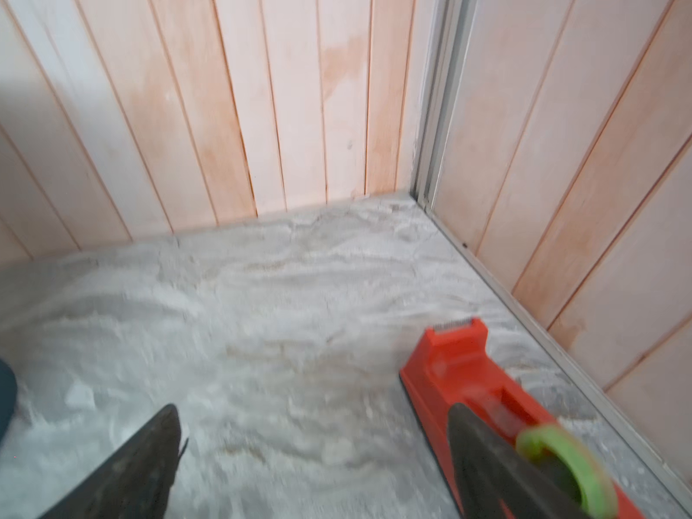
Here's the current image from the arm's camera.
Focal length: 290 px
What's the depth to the spot at x=576, y=153? (in inches) A rough figure will do. The picture puts the spot at x=576, y=153 at a depth of 11 in.
Could you estimate how far the spot at x=425, y=353 is from the camera? (in inches) A rough figure will do. The spot at x=425, y=353 lies at roughly 9 in from the camera.
Which one is more in the foreground, the spot at x=488, y=398 or the spot at x=427, y=247? Of the spot at x=427, y=247 and the spot at x=488, y=398, the one nearer the lens is the spot at x=488, y=398.
How far would I have to move to get from the spot at x=309, y=436 to the spot at x=576, y=153 in a straight line? (in inches) A rough figure will do. Straight-line distance, the spot at x=309, y=436 to the spot at x=576, y=153: 13 in.
What distance separates the spot at x=488, y=398 from the spot at x=220, y=235? (in inches) A rough figure will do. The vector from the spot at x=488, y=398 to the spot at x=220, y=235 has a length of 14 in.
For the spot at x=220, y=235 and the spot at x=466, y=290, whose distance to the camera is larger? As for the spot at x=220, y=235 and the spot at x=466, y=290, the farther away is the spot at x=220, y=235.
